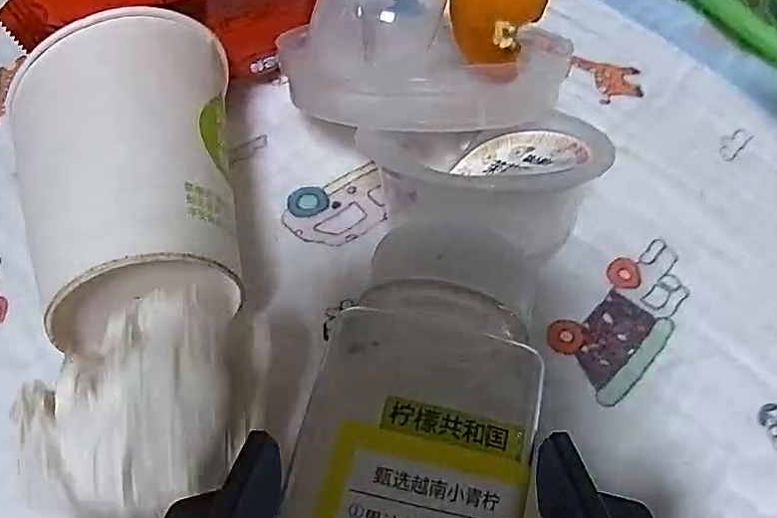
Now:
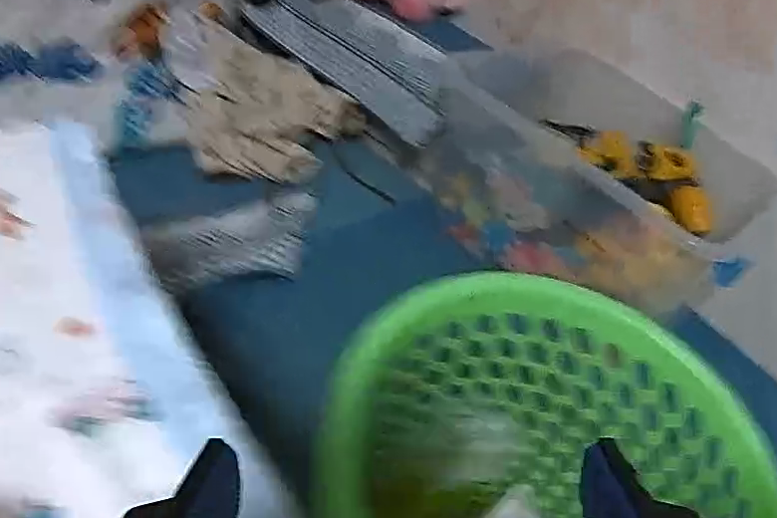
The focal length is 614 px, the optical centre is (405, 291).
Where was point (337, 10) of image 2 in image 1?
out of view
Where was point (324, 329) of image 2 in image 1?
hidden
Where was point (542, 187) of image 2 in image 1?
out of view
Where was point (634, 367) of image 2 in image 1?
out of view
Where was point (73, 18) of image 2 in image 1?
out of view
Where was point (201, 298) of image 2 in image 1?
hidden
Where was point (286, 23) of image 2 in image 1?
out of view
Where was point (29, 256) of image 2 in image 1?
out of view
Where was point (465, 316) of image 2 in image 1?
out of view
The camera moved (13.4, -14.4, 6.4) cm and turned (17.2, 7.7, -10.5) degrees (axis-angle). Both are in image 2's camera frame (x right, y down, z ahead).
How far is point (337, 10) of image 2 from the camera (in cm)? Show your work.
Match in image 1: out of view, so can't triangulate
Estimated depth ≈ 102.1 cm
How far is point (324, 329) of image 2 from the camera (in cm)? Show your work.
Match in image 1: hidden, so can't triangulate
Estimated depth ≈ 71.5 cm
